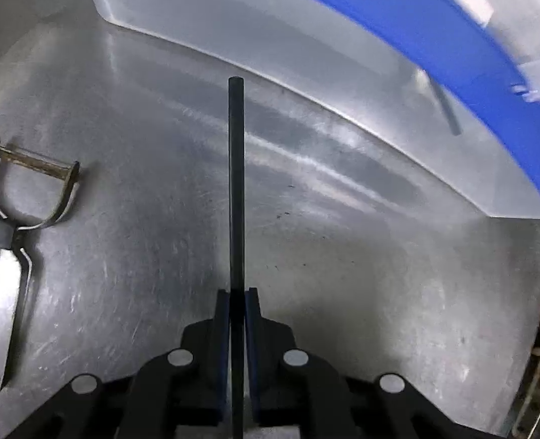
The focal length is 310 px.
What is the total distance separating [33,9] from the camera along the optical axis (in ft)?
0.469

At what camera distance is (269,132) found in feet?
0.612

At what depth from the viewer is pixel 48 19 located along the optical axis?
0.148 metres

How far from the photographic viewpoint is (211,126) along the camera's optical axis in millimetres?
177

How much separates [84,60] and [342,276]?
0.725 feet

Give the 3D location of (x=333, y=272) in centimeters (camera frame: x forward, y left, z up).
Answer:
(19.0, -4.0, -3.2)

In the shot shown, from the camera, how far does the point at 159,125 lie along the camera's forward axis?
0.169 meters

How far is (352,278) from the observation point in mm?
194

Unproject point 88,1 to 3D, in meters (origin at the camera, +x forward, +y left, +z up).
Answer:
(0.158, 0.128, 0.165)

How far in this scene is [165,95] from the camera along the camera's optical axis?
173 millimetres

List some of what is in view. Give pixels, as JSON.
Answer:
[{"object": "metal peeler", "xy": [5, 263]}, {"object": "thin black stick", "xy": [236, 182]}, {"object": "clear plastic bin", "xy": [287, 26]}]

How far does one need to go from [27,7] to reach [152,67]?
0.131 metres

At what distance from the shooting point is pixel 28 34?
0.142m
